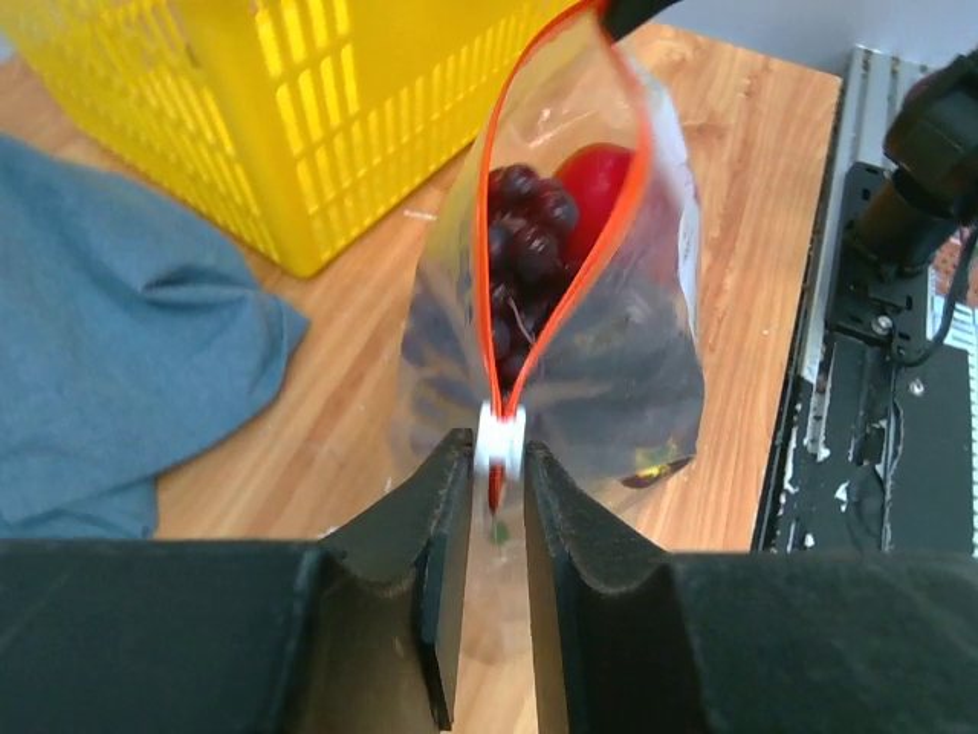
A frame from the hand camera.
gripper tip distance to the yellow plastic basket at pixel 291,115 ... 236 millimetres
